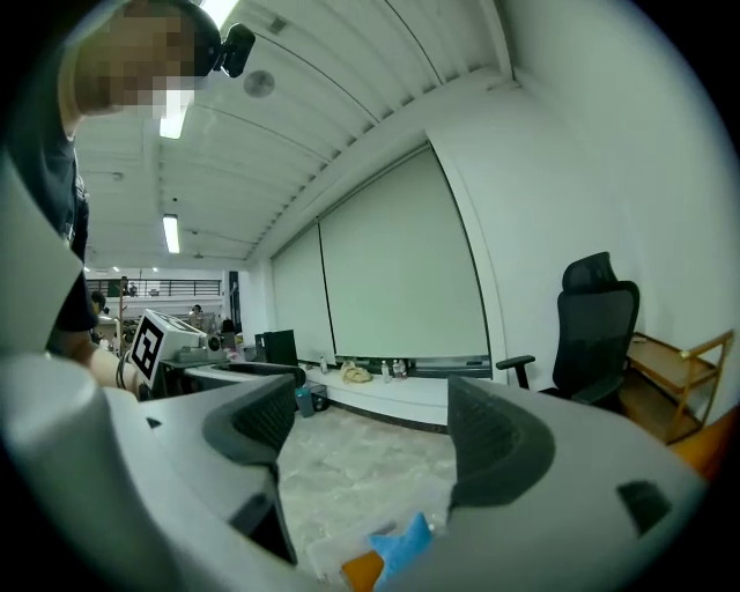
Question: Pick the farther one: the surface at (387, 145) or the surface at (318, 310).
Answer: The surface at (318, 310)

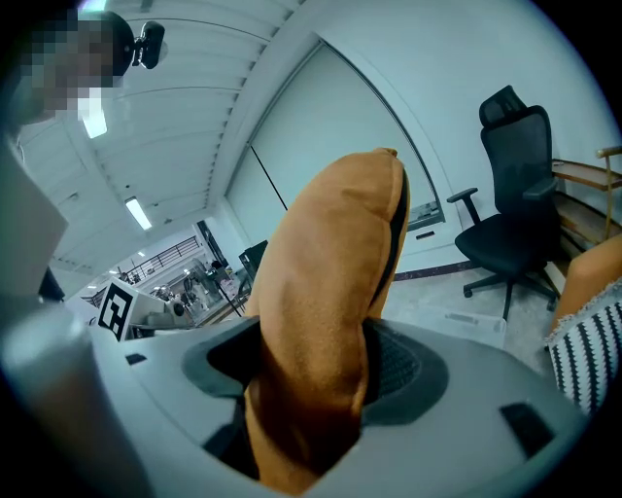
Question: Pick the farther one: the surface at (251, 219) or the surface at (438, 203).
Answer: The surface at (251, 219)

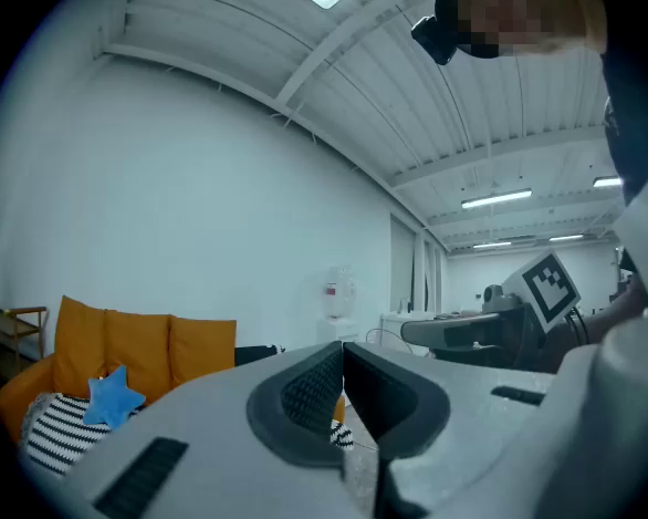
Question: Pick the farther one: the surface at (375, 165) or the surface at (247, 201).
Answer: The surface at (375, 165)

